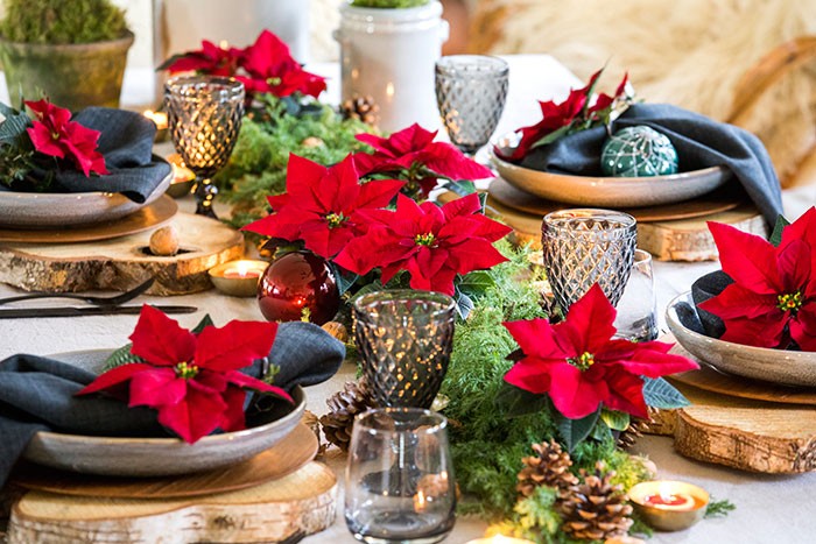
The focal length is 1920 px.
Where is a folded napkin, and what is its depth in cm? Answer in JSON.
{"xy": [689, 148], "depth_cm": 213.8}
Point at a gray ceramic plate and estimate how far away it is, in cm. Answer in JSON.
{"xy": [156, 447], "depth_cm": 140.0}
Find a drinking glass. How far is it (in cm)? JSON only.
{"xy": [204, 127], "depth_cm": 209.7}
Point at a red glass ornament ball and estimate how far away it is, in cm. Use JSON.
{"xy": [299, 289], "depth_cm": 177.9}
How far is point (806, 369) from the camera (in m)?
1.583
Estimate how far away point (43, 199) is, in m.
1.981
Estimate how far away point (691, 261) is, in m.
2.079
